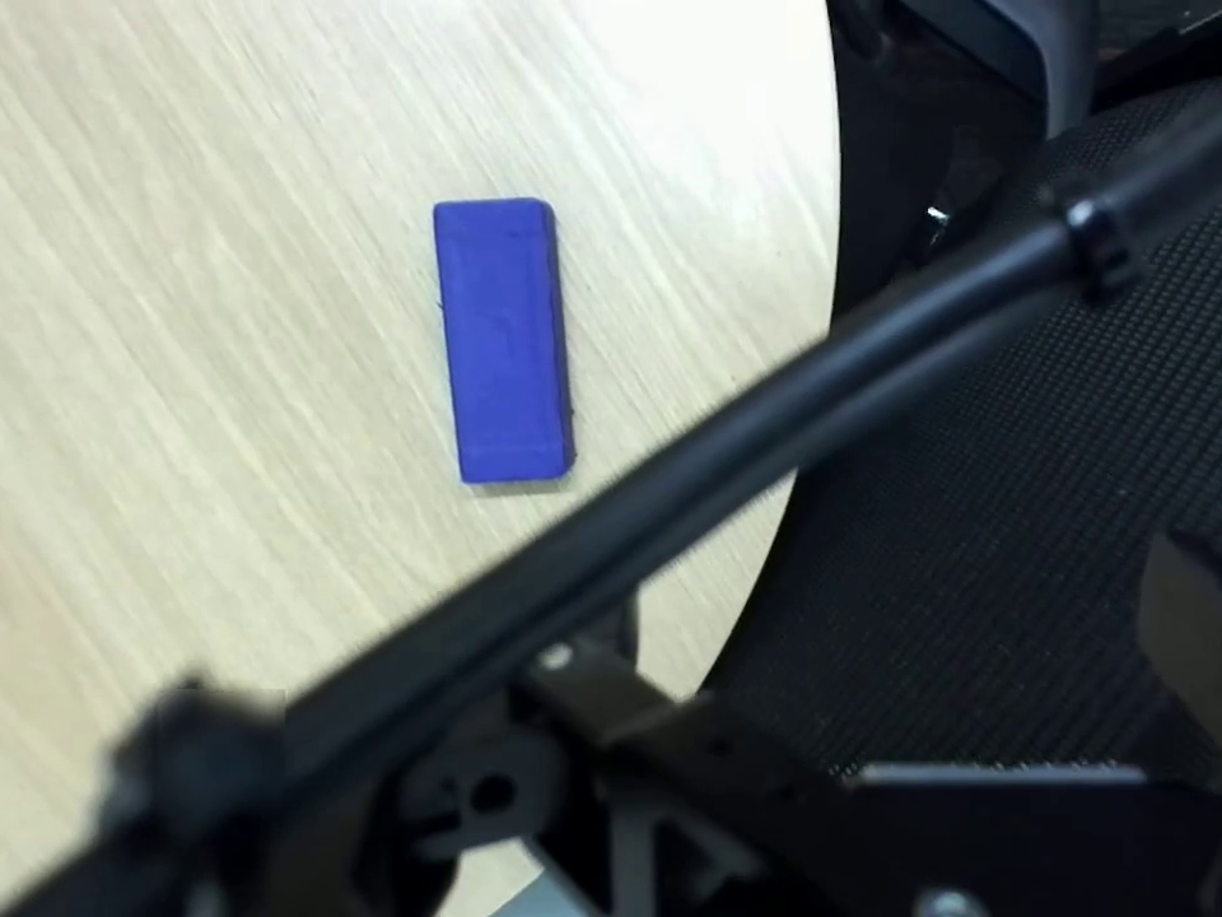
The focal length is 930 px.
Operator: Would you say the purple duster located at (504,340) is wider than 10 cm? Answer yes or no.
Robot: No.
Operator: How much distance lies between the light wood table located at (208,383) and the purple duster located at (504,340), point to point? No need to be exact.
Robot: 15 cm.
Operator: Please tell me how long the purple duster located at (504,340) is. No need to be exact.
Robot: 12 cm.
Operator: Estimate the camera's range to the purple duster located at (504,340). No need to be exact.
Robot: 41 cm.
